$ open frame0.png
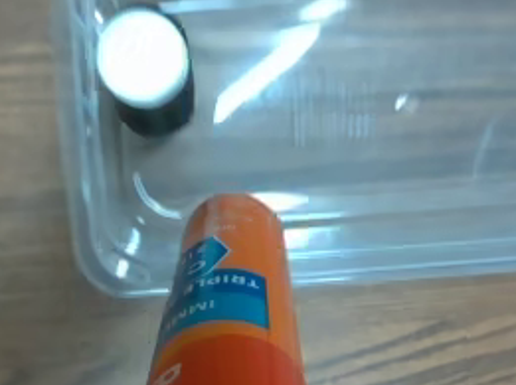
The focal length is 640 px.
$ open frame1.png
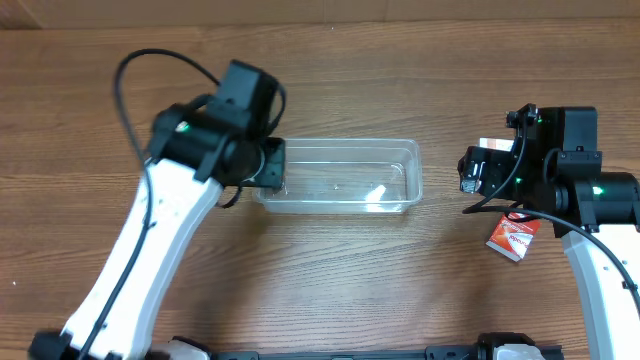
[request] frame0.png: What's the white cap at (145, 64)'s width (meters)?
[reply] about 0.03 m
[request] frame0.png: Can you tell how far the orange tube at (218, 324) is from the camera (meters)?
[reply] about 0.11 m
